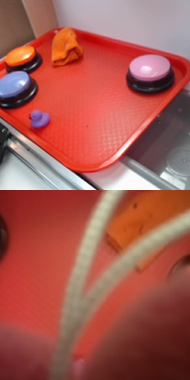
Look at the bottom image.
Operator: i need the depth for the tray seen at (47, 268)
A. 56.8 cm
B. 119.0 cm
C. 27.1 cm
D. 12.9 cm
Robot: C
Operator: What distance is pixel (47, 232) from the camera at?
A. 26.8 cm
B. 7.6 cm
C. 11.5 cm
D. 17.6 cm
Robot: A
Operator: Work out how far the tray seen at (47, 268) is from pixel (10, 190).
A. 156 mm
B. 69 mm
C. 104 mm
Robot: C
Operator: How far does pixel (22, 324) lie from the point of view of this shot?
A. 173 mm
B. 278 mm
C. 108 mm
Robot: B
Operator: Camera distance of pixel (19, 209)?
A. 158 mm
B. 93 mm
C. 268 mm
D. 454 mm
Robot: C
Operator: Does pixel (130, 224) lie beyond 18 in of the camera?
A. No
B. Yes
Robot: A
